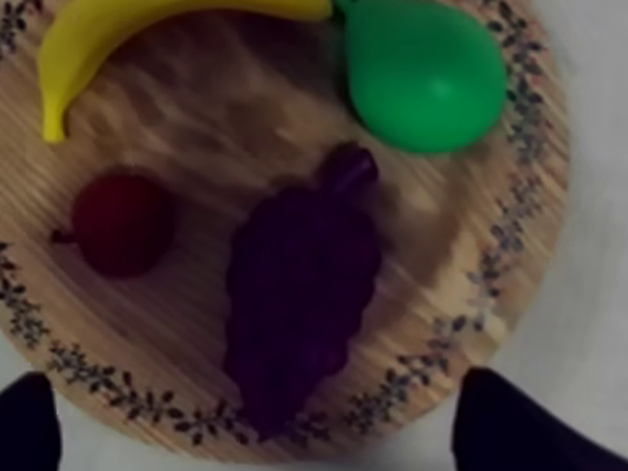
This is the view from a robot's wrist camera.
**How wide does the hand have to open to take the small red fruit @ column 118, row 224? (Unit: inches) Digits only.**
1.8

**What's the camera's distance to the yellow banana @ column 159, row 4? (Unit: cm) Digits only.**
25.4

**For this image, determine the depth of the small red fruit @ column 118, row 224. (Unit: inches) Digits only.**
10.1

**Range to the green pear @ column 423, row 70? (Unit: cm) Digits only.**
22.1

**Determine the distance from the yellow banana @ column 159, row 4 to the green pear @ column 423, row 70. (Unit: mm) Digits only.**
117

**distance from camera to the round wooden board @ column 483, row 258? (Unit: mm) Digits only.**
282

